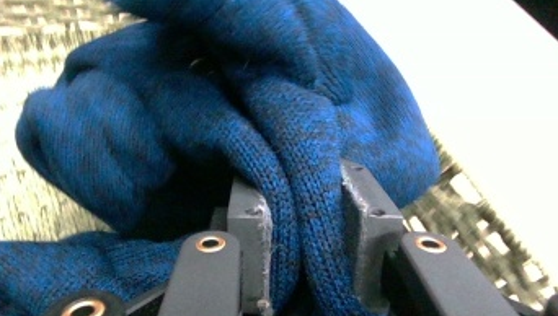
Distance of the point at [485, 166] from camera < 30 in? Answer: Yes.
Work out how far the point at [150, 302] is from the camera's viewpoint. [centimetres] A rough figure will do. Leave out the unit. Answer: 7
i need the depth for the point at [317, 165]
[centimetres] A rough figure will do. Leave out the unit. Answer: 9
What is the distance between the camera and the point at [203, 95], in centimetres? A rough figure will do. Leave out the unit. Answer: 10
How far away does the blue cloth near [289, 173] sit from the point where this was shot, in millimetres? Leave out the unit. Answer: 87
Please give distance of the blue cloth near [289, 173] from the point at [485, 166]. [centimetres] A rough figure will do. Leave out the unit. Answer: 34
